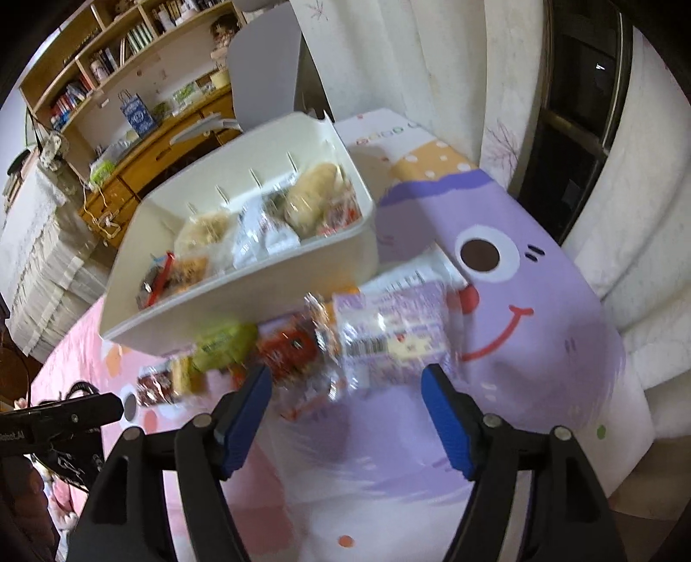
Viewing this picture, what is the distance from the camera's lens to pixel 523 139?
185 mm

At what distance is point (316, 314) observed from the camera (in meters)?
0.20

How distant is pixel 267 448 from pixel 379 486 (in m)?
0.10

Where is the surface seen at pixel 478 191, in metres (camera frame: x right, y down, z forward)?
(0.151, -0.123, 0.261)

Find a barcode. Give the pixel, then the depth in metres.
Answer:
[367, 347], 0.169 metres

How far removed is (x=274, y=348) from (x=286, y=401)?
44 millimetres

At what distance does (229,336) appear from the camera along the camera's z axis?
0.22m

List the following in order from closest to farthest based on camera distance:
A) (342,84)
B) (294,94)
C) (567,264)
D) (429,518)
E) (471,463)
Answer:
(471,463)
(429,518)
(567,264)
(342,84)
(294,94)

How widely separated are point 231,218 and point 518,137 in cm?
36.8

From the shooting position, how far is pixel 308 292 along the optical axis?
21.5cm

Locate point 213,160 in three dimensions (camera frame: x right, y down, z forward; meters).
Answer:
(-0.186, -0.193, 0.301)

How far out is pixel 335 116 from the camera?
1.713 ft

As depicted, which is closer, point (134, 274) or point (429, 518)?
point (429, 518)

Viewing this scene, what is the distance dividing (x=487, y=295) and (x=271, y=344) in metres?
0.18

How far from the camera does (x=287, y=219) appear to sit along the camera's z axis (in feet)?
0.81

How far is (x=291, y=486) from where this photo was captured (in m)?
0.17

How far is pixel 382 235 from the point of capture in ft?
0.86

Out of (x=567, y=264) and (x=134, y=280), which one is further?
(x=134, y=280)
